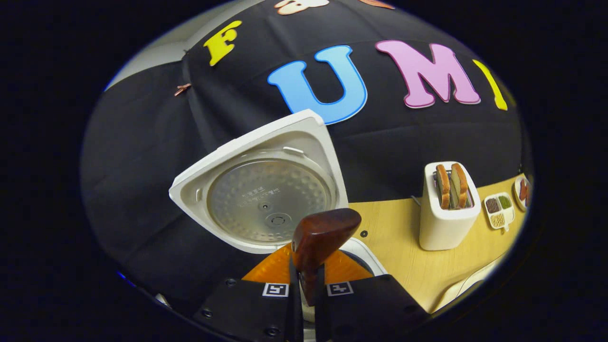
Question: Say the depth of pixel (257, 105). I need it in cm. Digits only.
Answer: 47.8

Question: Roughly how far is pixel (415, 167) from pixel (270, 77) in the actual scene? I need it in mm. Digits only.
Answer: 634

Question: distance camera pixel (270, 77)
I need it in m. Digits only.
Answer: 0.408

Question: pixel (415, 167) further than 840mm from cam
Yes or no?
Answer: No

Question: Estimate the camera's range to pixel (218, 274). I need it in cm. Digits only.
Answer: 62.4

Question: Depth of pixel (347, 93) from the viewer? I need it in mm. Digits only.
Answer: 400

